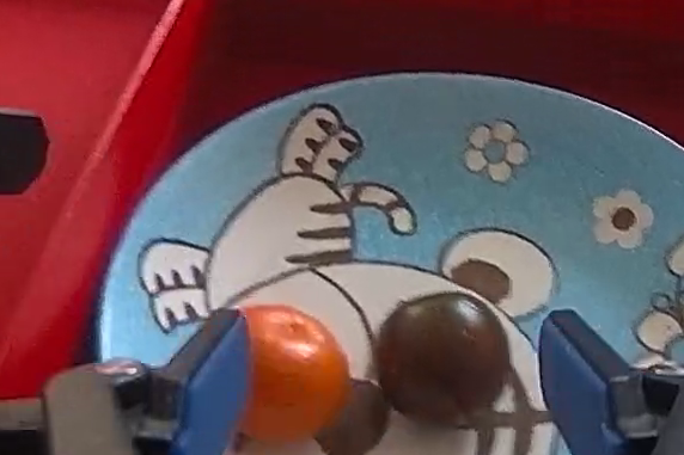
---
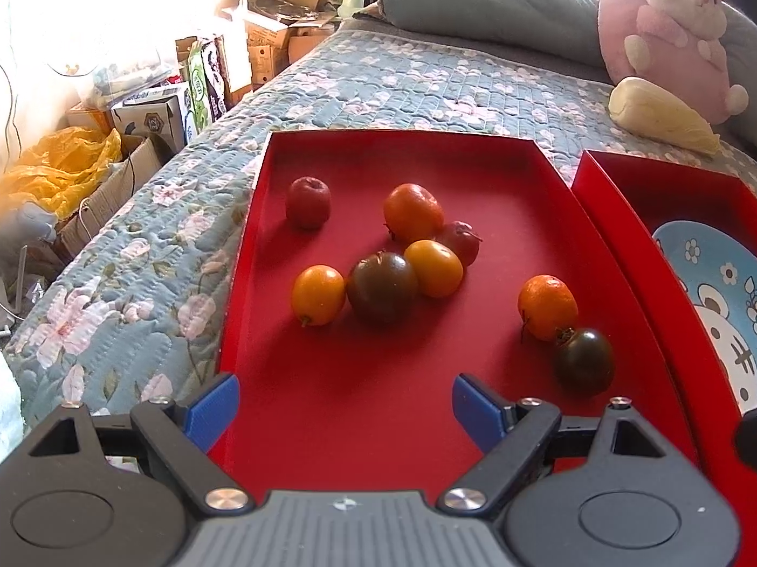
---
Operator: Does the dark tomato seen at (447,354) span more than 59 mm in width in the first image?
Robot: No
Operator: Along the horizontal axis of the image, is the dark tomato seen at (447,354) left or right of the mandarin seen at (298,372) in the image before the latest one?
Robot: Right
